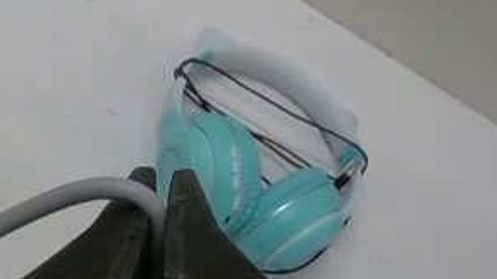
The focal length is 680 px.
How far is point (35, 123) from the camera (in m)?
0.506
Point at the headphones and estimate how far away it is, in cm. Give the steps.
Position in the image: (284, 223)
Endpoints: (172, 89), (348, 219)
Span in pixels = √((348 - 172)² + (219 - 89)²) = 219 px
Physical span ≈ 16.3 cm
Depth = focal length · physical span / span in pixels = 680 · 16.3 / 219 = 50.6 cm
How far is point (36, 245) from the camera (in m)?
0.458
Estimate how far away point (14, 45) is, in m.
0.533
